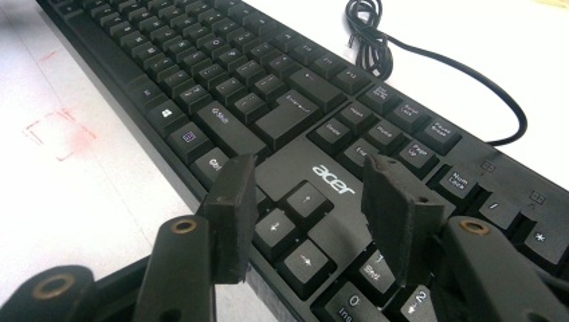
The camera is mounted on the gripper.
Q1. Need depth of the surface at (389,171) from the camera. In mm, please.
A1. 86 mm

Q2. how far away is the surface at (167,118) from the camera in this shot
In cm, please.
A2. 16.0 cm

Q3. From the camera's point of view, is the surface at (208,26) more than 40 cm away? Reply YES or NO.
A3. NO

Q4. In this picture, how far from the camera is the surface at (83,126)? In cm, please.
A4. 18.4 cm

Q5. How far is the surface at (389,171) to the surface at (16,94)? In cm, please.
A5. 25.1 cm

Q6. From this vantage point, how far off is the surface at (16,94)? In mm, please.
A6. 202 mm

